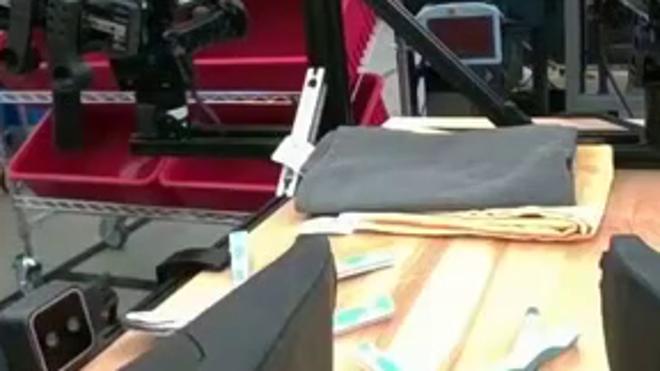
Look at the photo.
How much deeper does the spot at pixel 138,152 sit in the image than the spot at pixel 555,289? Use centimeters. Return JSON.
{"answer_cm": 44.6}
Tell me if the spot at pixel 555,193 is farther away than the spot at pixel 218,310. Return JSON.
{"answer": true}
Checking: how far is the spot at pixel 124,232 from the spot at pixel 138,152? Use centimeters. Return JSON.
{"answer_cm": 193.2}
